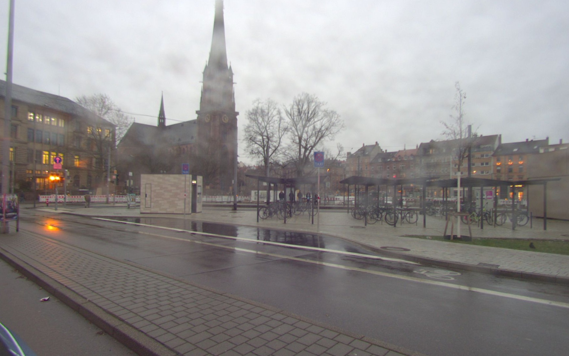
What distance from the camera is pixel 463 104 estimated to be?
1285 cm

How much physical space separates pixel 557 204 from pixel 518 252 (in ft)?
59.1

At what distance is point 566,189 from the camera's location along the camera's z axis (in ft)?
71.2

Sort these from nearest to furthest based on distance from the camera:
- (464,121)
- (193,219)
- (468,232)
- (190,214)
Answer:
(464,121) < (468,232) < (193,219) < (190,214)

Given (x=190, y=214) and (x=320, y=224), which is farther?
(x=190, y=214)

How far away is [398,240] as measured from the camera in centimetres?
1133

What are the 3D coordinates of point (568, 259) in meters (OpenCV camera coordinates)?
(6.76, 1.89, 7.97)

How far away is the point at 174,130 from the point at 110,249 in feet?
87.2

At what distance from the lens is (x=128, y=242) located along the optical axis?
10041mm

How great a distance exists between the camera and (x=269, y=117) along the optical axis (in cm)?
6496

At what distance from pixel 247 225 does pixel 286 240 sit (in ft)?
9.78

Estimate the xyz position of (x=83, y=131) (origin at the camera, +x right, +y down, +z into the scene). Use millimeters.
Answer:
(-41625, -9225, 66948)

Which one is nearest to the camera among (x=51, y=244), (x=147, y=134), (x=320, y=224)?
(x=51, y=244)

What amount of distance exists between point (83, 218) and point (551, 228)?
26796 mm

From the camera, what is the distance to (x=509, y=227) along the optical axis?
1756 centimetres

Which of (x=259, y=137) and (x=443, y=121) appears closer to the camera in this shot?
(x=443, y=121)

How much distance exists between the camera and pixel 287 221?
1951 centimetres

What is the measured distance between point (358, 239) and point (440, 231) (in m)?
7.05

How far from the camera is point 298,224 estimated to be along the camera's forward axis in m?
17.9

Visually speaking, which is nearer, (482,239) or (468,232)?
(482,239)

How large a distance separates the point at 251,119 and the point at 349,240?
5674cm

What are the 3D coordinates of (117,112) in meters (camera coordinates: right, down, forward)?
(-34.44, -13.03, 66.59)

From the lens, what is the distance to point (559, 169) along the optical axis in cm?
2235
